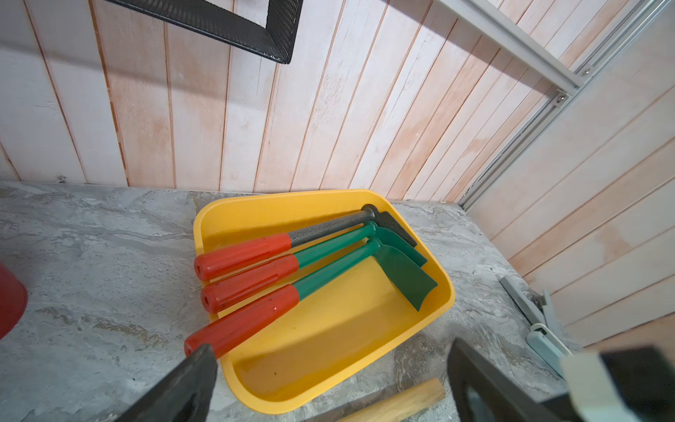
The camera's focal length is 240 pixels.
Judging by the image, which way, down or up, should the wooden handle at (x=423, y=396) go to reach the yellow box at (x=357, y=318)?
Up.
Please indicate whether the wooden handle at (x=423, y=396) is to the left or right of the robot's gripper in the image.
Right.
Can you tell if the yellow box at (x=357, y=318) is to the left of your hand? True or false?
False.
